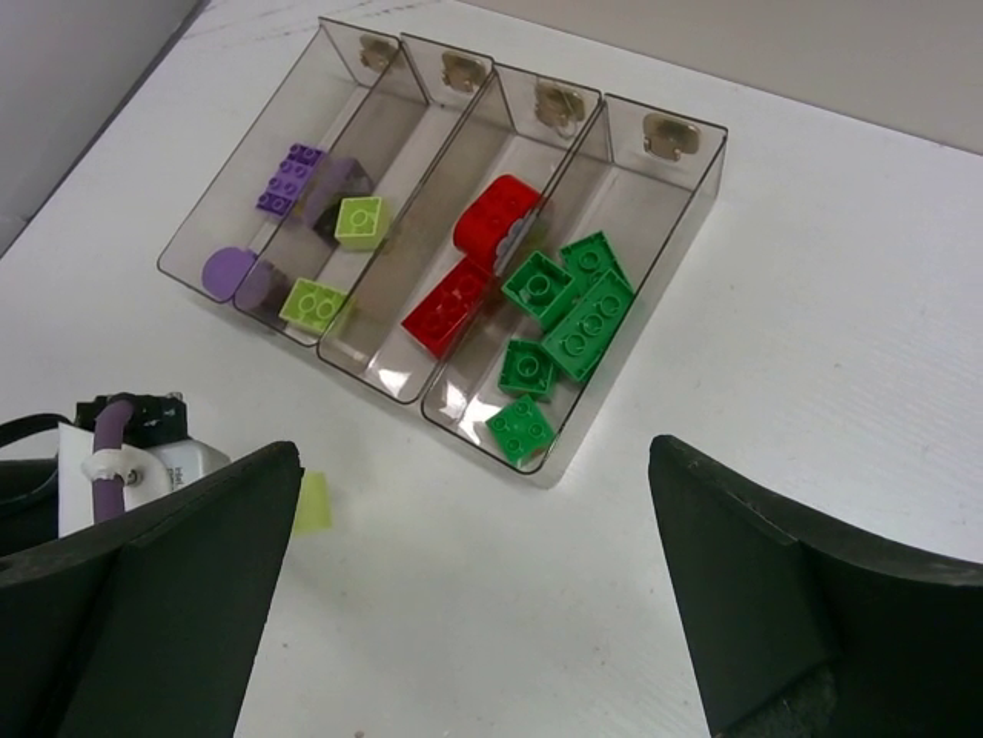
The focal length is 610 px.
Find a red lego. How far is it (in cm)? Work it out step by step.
Location: (510, 199)
Endpoints: (469, 255), (518, 179)
Apparent size = sqrt((518 - 469)**2 + (255 - 179)**2) = 90 px
Real size ~ 5.9 cm
Depth = focal length * real size / apparent size = 610 * 5.9 / 90 = 40.0 cm
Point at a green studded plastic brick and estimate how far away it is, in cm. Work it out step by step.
Location: (575, 345)
Endpoints: (559, 365), (629, 287)
Apparent size = sqrt((629 - 559)**2 + (365 - 287)**2) = 105 px
Real size ~ 6.4 cm
Depth = focal length * real size / apparent size = 610 * 6.4 / 105 = 37.2 cm
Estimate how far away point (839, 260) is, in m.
0.364
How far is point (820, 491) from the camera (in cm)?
32.7
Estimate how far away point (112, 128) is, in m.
0.573
